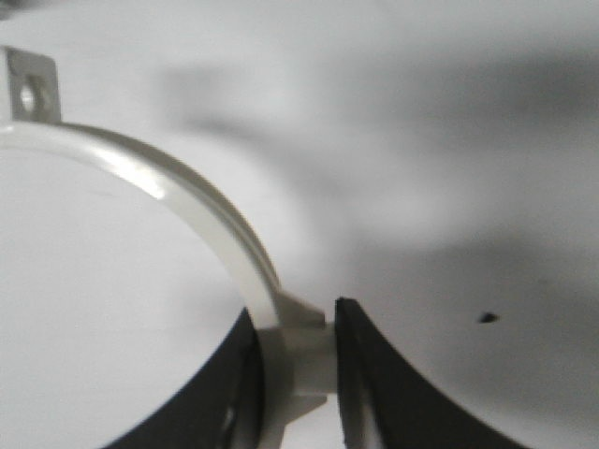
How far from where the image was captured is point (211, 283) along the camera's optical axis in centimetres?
17.1

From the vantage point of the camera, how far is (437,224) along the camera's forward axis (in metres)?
0.155

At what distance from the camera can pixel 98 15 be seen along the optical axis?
15.8cm

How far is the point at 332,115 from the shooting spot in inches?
6.05

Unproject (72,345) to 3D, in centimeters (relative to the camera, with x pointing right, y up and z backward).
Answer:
(-8.9, -5.2, -18.4)

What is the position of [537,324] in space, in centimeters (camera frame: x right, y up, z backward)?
(8.1, -3.7, -15.6)

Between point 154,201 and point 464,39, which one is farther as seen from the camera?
point 154,201

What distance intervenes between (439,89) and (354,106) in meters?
0.027

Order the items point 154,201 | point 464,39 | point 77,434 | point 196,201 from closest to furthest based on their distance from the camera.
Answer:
point 196,201 < point 464,39 < point 154,201 < point 77,434

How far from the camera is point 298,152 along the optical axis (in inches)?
6.21

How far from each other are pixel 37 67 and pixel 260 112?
68 millimetres

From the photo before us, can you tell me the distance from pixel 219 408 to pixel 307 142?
4.02 inches

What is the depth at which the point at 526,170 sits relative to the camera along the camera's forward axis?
0.148m

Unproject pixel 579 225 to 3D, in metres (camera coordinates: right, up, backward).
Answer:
(0.091, -0.004, -0.149)

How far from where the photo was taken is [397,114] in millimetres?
150

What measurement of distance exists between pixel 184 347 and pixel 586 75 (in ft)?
0.541

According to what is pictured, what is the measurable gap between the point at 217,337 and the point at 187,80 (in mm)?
94

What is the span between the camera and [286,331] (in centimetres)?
10.8

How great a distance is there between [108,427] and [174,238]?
0.086m

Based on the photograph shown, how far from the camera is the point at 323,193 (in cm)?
15.9

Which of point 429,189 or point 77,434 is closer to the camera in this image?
point 429,189

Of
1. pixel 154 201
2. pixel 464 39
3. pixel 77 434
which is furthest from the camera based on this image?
pixel 77 434

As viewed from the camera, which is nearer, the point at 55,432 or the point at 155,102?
the point at 155,102
